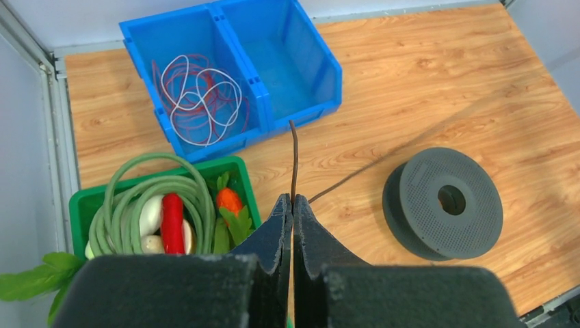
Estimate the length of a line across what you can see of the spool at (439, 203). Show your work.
Actual size: about 21.0 cm
Edges: (383, 207), (501, 200)
Size in the image = sqrt((501 - 383)^2 + (207 - 200)^2) = 118 px
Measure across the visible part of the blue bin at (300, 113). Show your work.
Actual size: about 30.2 cm
Edges: (150, 98), (318, 31)
Size in the image = sqrt((318 - 150)^2 + (98 - 31)^2) = 181 px
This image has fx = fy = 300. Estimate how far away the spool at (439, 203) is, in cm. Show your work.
Distance from the camera = focal length * actual size / size in the image = 300 * 21.0 / 118 = 53.4 cm
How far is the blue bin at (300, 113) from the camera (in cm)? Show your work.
Distance from the camera = focal length * actual size / size in the image = 300 * 30.2 / 181 = 50.1 cm
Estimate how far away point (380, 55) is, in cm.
68.7
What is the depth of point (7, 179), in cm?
38.5
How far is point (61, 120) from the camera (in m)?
0.52
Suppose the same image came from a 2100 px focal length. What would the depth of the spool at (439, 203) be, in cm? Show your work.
Distance from the camera = focal length * actual size / size in the image = 2100 * 21.0 / 118 = 373.7 cm
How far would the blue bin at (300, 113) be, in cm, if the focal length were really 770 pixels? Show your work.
Distance from the camera = focal length * actual size / size in the image = 770 * 30.2 / 181 = 128.5 cm
